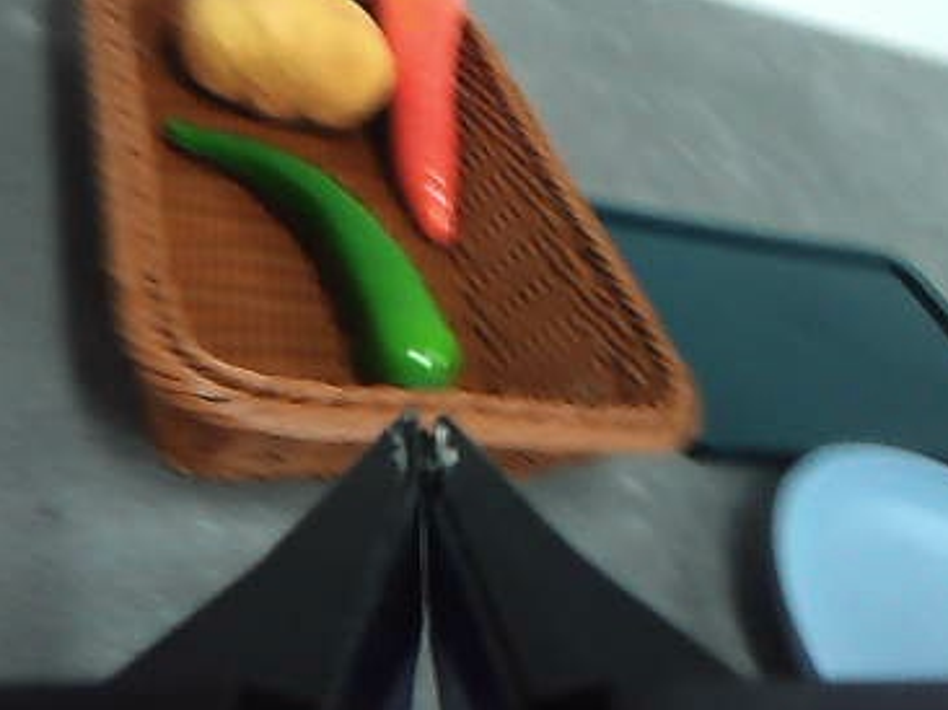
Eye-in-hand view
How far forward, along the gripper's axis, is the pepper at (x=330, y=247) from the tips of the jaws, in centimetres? Approx. 28.0 cm
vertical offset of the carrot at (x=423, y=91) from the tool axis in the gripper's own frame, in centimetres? Down 5.4 cm
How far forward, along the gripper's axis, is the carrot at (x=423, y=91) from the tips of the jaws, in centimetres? Approx. 38.1 cm
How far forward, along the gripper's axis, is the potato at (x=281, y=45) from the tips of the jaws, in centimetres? Approx. 35.8 cm
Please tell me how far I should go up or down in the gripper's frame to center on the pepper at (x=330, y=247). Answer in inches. Down 3.4 in
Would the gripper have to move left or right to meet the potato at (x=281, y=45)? Left
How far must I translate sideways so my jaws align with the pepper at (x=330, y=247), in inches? Left 1.3 in
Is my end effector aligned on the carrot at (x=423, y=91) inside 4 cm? No
